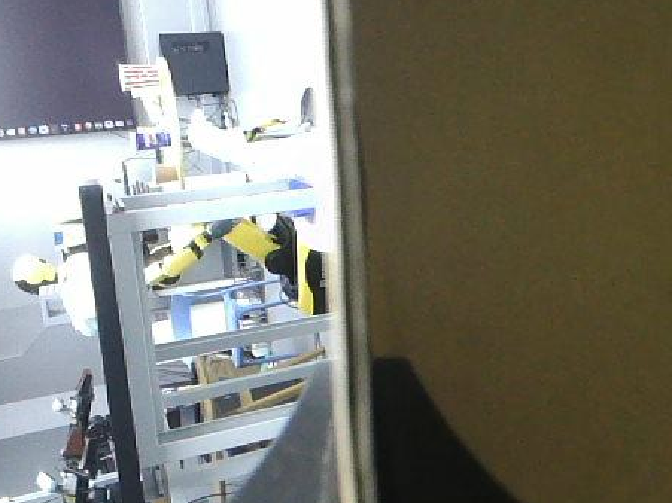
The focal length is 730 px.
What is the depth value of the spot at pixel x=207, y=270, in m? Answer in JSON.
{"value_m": 5.00}
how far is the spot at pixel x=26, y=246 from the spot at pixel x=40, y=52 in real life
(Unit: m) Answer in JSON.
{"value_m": 1.29}
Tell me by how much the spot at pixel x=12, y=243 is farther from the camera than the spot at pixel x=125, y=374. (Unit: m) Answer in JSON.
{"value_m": 3.35}
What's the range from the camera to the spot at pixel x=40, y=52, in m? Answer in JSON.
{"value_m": 4.84}
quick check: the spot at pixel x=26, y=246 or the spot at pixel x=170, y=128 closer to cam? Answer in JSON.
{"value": "spot at pixel x=170, y=128"}
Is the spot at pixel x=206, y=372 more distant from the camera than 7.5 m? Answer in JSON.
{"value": false}
